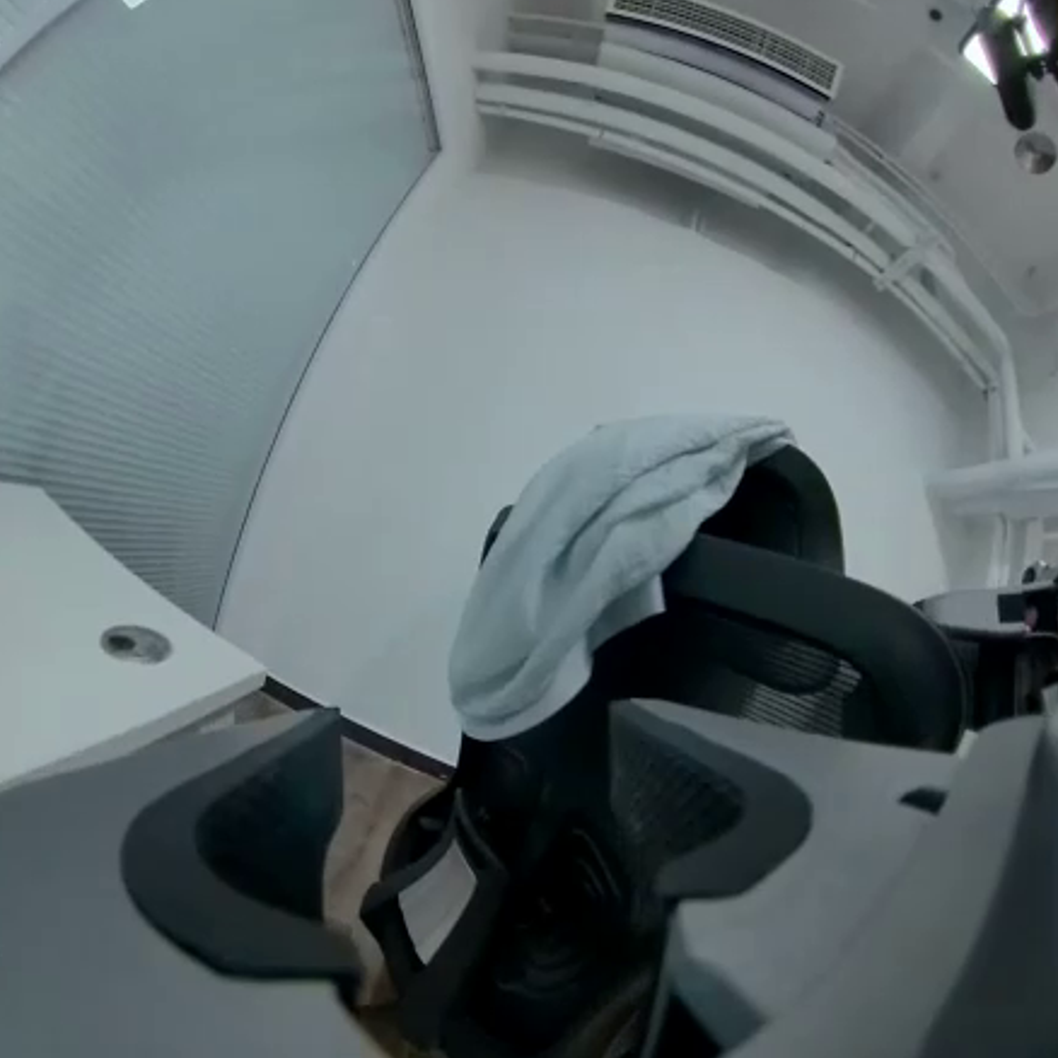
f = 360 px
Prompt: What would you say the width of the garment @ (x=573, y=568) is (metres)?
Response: 0.109 m

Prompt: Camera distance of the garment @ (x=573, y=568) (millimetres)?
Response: 198 mm

